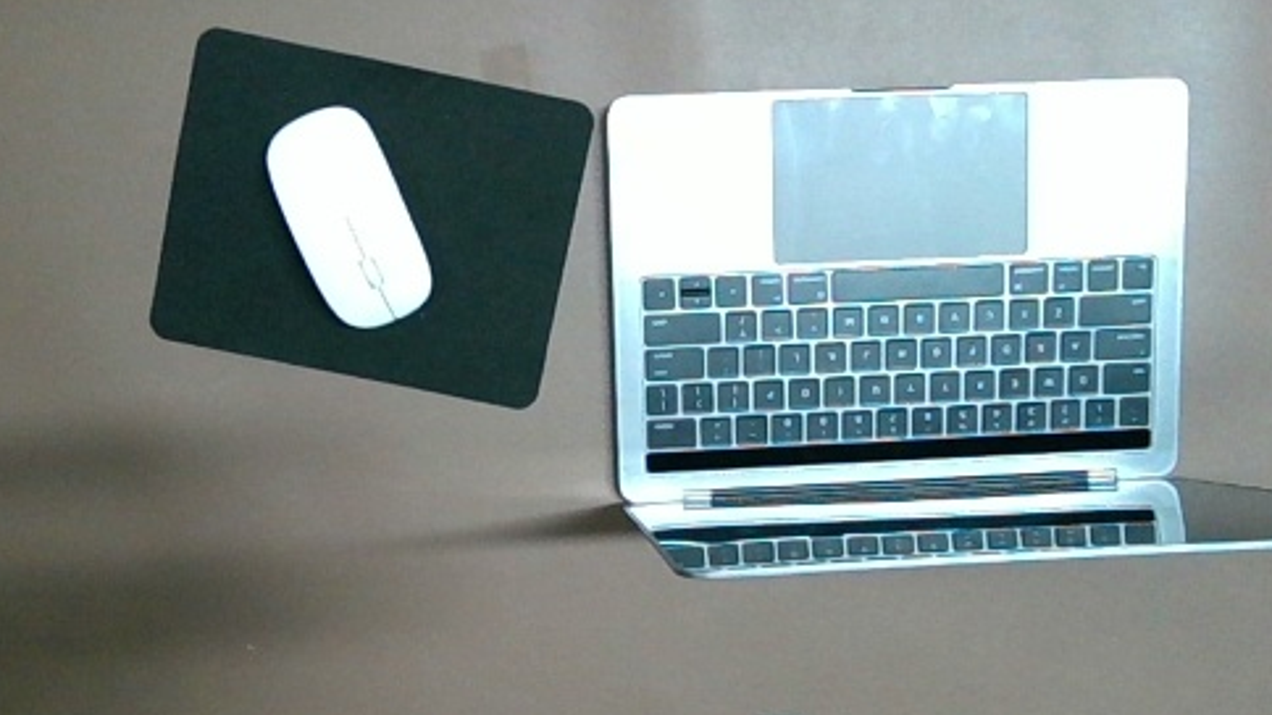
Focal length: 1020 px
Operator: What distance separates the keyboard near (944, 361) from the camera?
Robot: 536 mm.
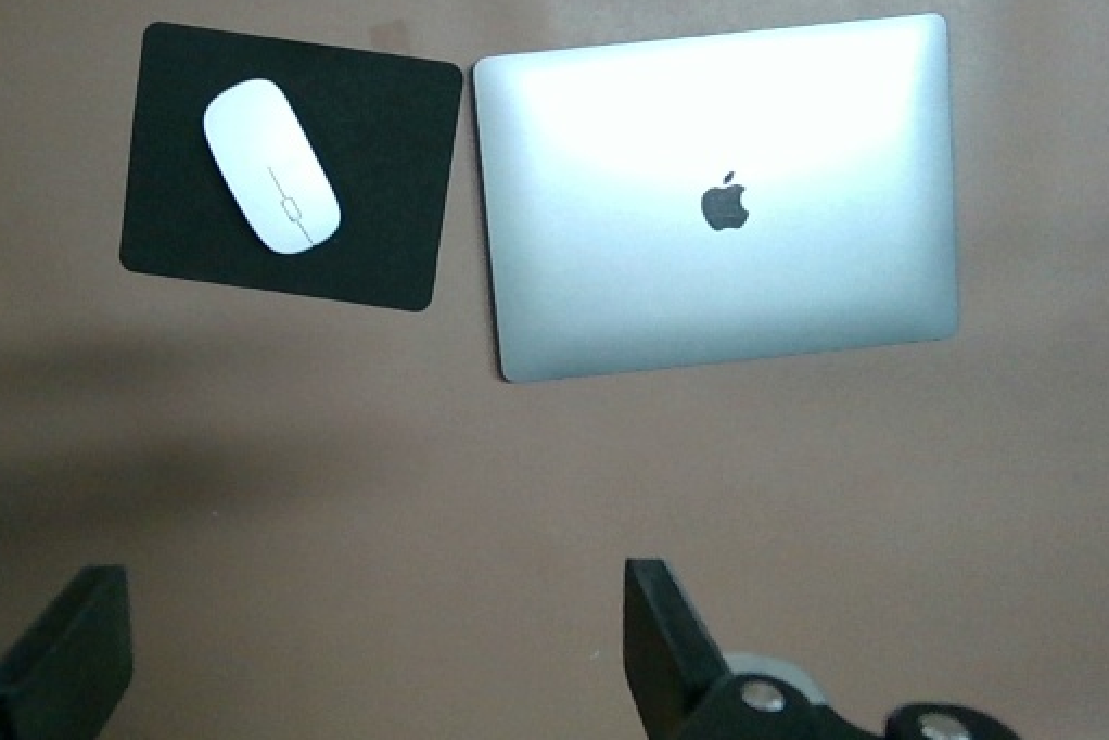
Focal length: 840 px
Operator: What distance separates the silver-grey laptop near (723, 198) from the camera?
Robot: 541 mm.
